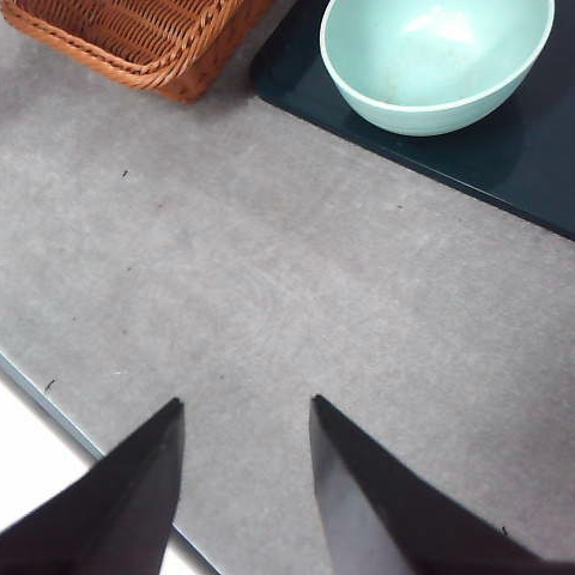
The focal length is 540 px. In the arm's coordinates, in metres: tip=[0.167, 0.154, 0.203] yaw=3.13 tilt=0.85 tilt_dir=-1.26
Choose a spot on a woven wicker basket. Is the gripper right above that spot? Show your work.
Woven wicker basket: pixel (167, 65)
Spot straight below the gripper: (360, 479)
Error right in the image ≈ -0.088 m
Error up in the image ≈ 0.237 m
Image right, in the arm's axes = (cos(yaw), sin(yaw)) = (cos(3.13), sin(3.13)) = (-1.000, 0.012)
Image up, in the arm's axes = (-sin(yaw), cos(yaw)) = (-0.012, -1.000)
Move = error right × image right + error up × image up = -0.088 × (-1.000, 0.012) + 0.237 × (-0.012, -1.000) = (0.085, -0.238) m
New position = tip + move = (0.167, 0.154) + (0.085, -0.238) = (0.252, -0.084) m
Length of the move = √(0.085² + (-0.238)²) = 0.253 m
Lined up (within 0.02 m)? 0.253 ≥ 0.02, so no
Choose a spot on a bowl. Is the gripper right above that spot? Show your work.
Bowl: pixel (422, 66)
Spot straight below the gripper: (360, 479)
Error right in the image ≈ 0.061 m
Error up in the image ≈ 0.249 m
Image right, in the arm's axes = (cos(yaw), sin(yaw)) = (cos(3.13), sin(3.13)) = (-1.000, 0.012)
Image up, in the arm's axes = (-sin(yaw), cos(yaw)) = (-0.012, -1.000)
Move = error right × image right + error up × image up = 0.061 × (-1.000, 0.012) + 0.249 × (-0.012, -1.000) = (-0.064, -0.248) m
New position = tip + move = (0.167, 0.154) + (-0.064, -0.248) = (0.103, -0.094) m
Length of the move = √((-0.064)² + (-0.248)²) = 0.256 m
Lined up (within 0.02 m)? 0.256 ≥ 0.02, so no
